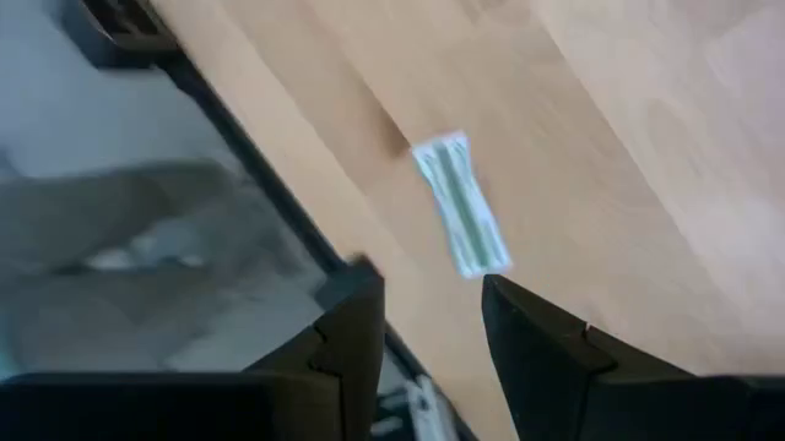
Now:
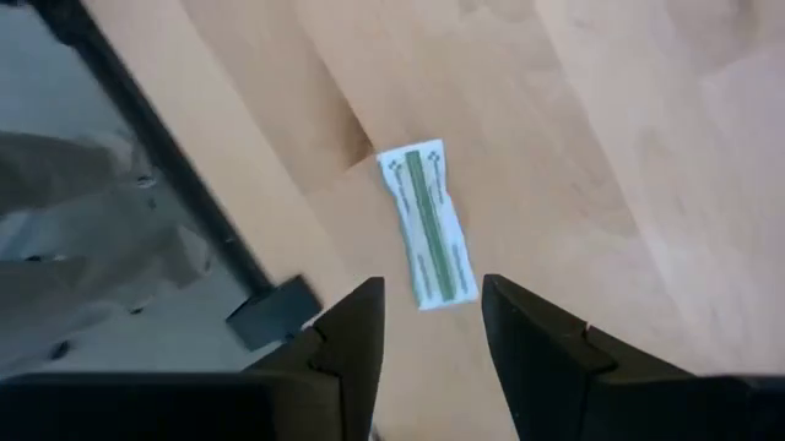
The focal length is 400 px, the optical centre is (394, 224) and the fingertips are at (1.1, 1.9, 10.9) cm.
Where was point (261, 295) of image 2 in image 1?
[335, 273]
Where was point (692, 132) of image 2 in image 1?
[698, 98]
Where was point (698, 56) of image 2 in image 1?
[696, 27]
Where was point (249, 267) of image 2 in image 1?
[325, 251]
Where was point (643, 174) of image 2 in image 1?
[653, 142]
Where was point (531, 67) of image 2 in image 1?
[536, 62]
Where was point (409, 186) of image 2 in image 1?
[441, 175]
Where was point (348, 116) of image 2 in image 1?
[386, 120]
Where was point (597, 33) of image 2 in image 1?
[595, 24]
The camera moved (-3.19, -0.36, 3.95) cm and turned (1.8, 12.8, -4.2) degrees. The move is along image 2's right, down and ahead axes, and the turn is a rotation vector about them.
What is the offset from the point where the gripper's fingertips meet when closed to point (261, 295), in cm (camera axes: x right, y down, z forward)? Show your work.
Same point in image 1: (335, 273)
Lens distortion: small
Corrected for the turn = (335, 273) rotated by (-1.8, -12.8, 4.2) degrees = (234, 281)
Disparity in x = 234 - 261 = -27 px
Pixels from centre = 234 - 394 = -160 px
Depth = (focal length * move right - pixels from centre * move ahead) / disparity = (400 * (-3.19) - (-160) * 3.95) / (-27) = (-1276 - (-632)) / (-27) = -644 / (-27) = 23.9 cm
Right of the camera = (x - centre x) * depth / focal length = (261 - 394) * 23.9 / 400 = -7.9 cm
Down from the camera = (y - centre y) * depth / focal length = (295 - 224) * 23.9 / 400 = 4.2 cm
Offset = (right, down, depth) - fingertips = (-7.9, 4.2, 23.9) - (1.1, 1.9, 10.9) = (-9.0, 2.3, 13.0) cm
Would closing now pinch that exact spot? no
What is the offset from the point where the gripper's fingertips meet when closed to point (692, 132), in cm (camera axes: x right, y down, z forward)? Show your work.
Same point in image 1: (698, 98)
Lens distortion: small
Corrected for the turn = (698, 98) rotated by (-1.8, -12.8, 4.2) degrees = (581, 143)
Disparity in x = 581 - 692 = -111 px
Pixels from centre = 581 - 394 = 187 px
Depth = (focal length * move right - pixels from centre * move ahead) / disparity = (400 * (-3.19) - 187 * 3.95) / (-111) = (-1276 - 738.65) / (-111) = -2014.65 / (-111) = 18.2 cm
Right of the camera ~ 13.7 cm
Down from the camera ~ -4.3 cm
Offset = (right, down, depth) - fingertips = (13.7, -4.3, 18.2) - (1.1, 1.9, 10.9) = (12.6, -6.2, 7.3) cm
Would closing now pinch that exact spot? no
